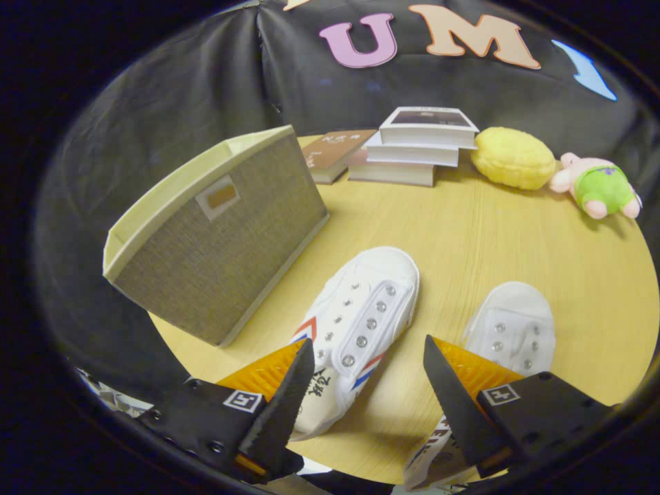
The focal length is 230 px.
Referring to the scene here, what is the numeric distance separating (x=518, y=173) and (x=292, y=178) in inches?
13.90

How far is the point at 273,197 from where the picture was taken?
0.254 m

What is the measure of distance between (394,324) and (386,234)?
163 millimetres

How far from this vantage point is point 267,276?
28.5 centimetres

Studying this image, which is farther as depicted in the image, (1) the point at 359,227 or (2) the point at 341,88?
(2) the point at 341,88

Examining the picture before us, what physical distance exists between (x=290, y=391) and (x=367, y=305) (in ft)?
0.344

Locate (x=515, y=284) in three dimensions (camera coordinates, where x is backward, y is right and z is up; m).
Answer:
(-0.147, 0.162, -0.037)

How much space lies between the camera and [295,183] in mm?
276

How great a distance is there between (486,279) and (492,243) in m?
0.067

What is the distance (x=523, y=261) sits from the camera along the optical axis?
7.86 inches

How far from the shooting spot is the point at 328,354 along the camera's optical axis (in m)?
0.155

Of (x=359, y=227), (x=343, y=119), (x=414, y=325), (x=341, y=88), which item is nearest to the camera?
(x=414, y=325)

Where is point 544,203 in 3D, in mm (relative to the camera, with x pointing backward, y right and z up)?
(-249, 360, 97)

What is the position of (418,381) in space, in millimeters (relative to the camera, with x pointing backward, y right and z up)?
(-158, 74, -140)

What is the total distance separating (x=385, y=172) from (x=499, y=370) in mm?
382

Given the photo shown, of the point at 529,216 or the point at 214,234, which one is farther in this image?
the point at 529,216

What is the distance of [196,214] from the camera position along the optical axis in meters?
0.176

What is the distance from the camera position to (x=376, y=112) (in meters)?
0.690

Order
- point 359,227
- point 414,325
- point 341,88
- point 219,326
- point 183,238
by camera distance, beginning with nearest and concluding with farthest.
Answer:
point 183,238
point 414,325
point 219,326
point 359,227
point 341,88

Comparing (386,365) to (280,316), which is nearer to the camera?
(386,365)

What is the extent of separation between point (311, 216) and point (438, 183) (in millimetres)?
234

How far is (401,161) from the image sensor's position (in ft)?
1.155

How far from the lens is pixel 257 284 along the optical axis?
272mm
